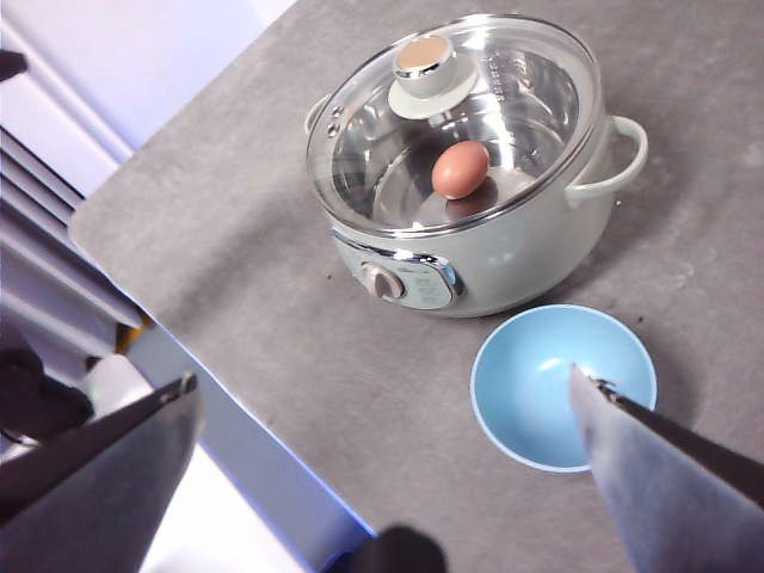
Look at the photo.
1. Does the lid have to be shifted right or left in the frame to come in line with the gripper? Return JSON.
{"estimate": "left"}
2. State which way the bowl at x=521, y=367 must move sideways for it to be horizontally centred in the photo. Return JSON.
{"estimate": "left"}
3. To get the lid to the egg, which way does it have to go in the frame: down or up? Return JSON.
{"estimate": "down"}
4. So in this frame, is the gripper off to the left or the right of the egg? Return JSON.
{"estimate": "left"}
5. With the bowl at x=521, y=367 as the fixed target, is the lid moved down or up in the image? Return JSON.
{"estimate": "down"}
